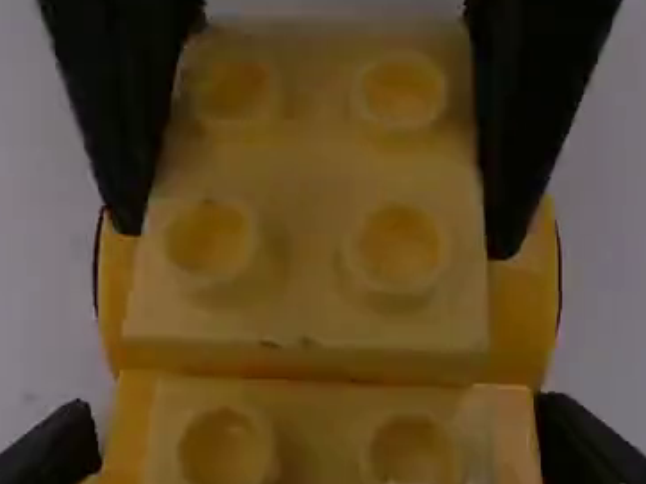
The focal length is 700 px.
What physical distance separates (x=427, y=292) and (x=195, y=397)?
2.3cm

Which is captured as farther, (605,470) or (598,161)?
(598,161)

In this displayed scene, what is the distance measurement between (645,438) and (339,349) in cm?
6.6

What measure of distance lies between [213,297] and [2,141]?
0.084m

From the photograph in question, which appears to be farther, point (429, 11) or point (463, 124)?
point (429, 11)

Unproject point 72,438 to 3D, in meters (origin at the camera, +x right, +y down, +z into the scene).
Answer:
(-0.029, 0.023, 0.082)

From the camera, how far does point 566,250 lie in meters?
0.118

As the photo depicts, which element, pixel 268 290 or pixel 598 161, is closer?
pixel 268 290

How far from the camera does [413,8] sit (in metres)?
0.142

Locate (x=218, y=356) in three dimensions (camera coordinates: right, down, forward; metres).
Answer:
(-0.009, 0.010, 0.063)

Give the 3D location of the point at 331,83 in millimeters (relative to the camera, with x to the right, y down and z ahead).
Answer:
(1, -17, 71)

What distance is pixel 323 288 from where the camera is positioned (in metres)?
0.063

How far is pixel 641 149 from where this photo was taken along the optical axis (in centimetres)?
12.7

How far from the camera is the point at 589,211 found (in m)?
0.121

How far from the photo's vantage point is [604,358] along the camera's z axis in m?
0.110

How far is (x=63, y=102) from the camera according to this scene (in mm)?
130

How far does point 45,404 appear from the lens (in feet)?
0.348

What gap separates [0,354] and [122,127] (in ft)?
0.196

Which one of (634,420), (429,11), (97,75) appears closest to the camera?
(97,75)

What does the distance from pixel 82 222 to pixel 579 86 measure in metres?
0.087

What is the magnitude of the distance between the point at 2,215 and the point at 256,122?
0.071 m

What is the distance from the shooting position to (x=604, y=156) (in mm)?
126

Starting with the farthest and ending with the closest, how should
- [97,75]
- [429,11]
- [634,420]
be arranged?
[429,11] → [634,420] → [97,75]
